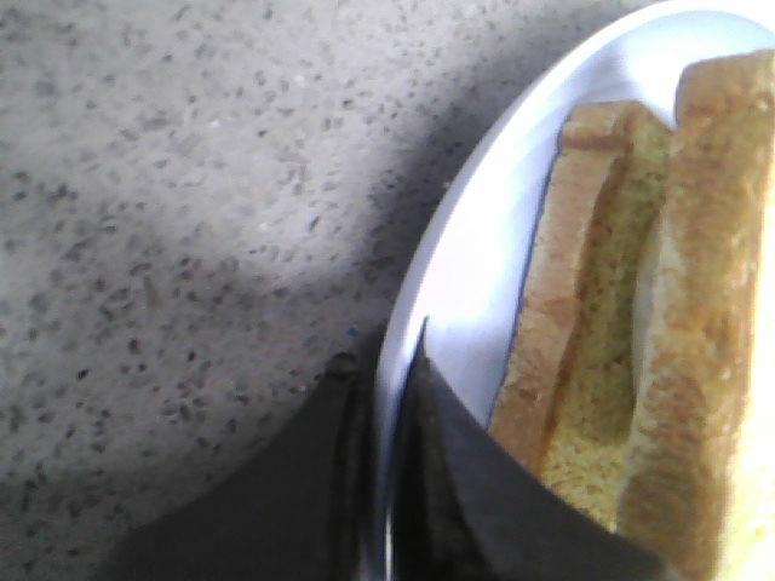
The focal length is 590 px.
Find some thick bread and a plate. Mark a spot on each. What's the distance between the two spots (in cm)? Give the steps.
Thick bread: pixel (603, 194), depth ≈ 14.2 cm
Plate: pixel (466, 271), depth ≈ 14.1 cm
Difference in the image plane ≈ 3.8 cm
Depth difference = 14.2 - 14.1 = 0.1 cm
Distance = sqrt(difference in the image plane^2 + depth difference^2) = sqrt(3.8^2 + 0.1^2) = 3.8 cm
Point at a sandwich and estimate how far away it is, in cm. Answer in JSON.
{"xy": [583, 404], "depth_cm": 14.0}
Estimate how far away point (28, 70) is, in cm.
10.1
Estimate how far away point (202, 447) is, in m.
0.121
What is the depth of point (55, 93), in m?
0.103
